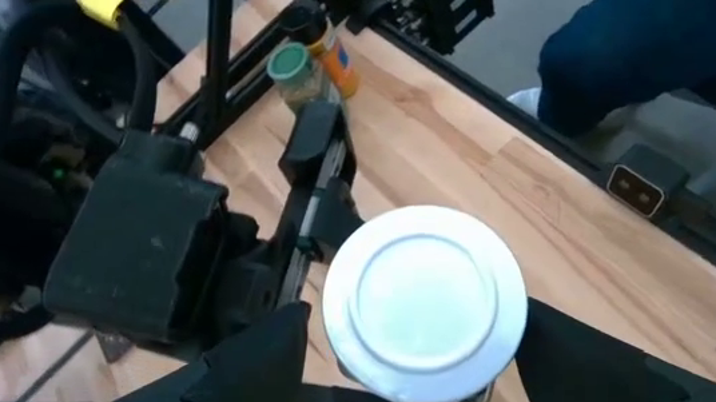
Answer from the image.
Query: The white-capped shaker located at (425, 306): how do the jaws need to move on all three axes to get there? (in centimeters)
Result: right: 0.1 centimetres; up: 1.2 centimetres; back: 1.6 centimetres
